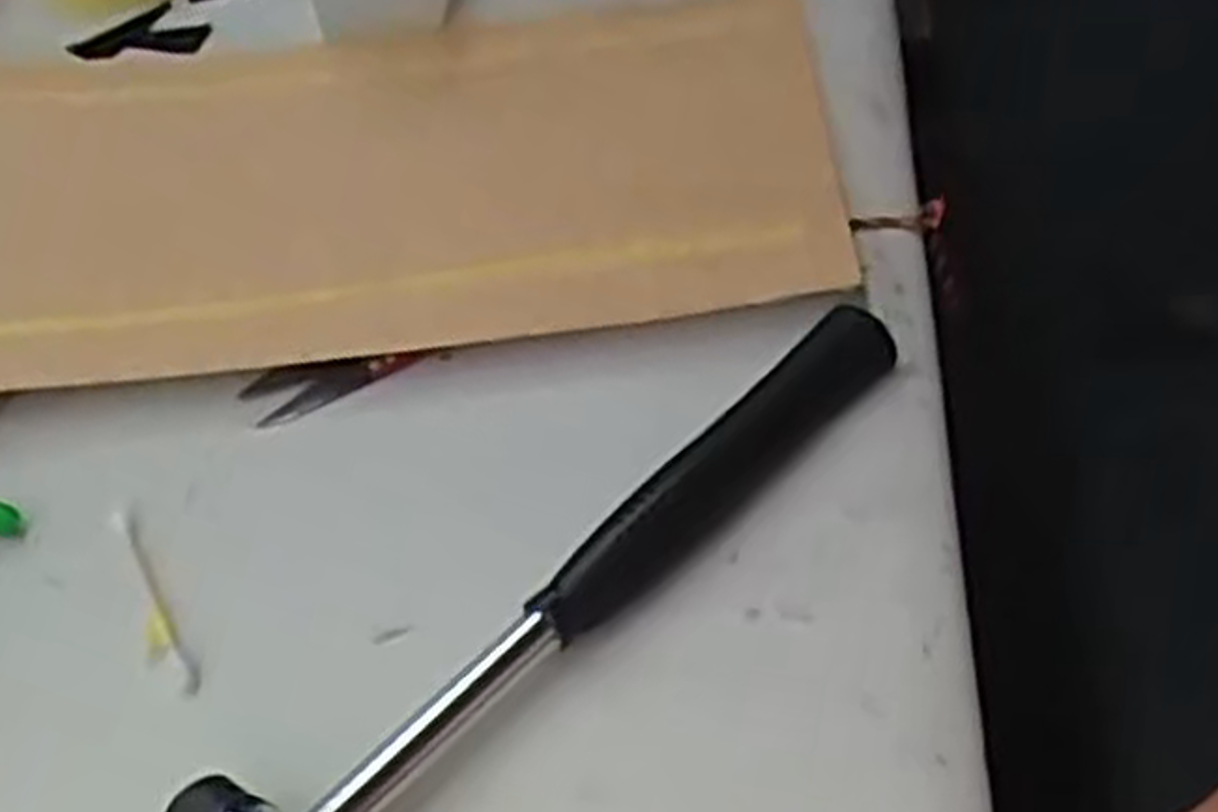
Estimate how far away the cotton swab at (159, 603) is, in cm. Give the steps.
Edge pixels: (114, 512), (189, 696)
True span ≈ 5.6 cm
Span in pixels = √((189 - 114)² + (696 - 512)²) = 199 px
Focal length ≈ 1470 px
Distance from the camera = focal length · true span / span in pixels = 1470 · 5.6 / 199 = 41.4 cm
